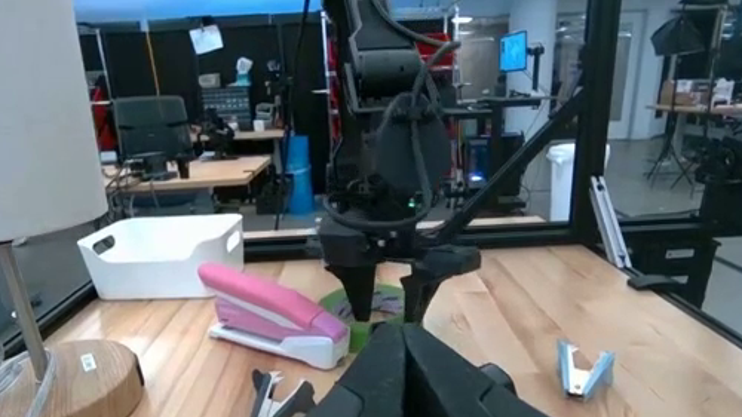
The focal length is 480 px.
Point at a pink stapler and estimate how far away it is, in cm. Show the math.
Pixel: (275, 321)
Opposite edges: (260, 349), (281, 287)
Size in pixels = √((281 - 260)² + (349 - 287)²) = 65 px
Real size ≈ 6.6 cm
Distance = focal length · real size / size in pixels = 480 · 6.6 / 65 = 48.7 cm
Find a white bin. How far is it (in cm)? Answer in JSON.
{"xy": [143, 245], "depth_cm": 71.8}
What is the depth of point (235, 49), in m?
4.894
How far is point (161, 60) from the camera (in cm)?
492.6
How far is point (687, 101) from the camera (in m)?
4.890
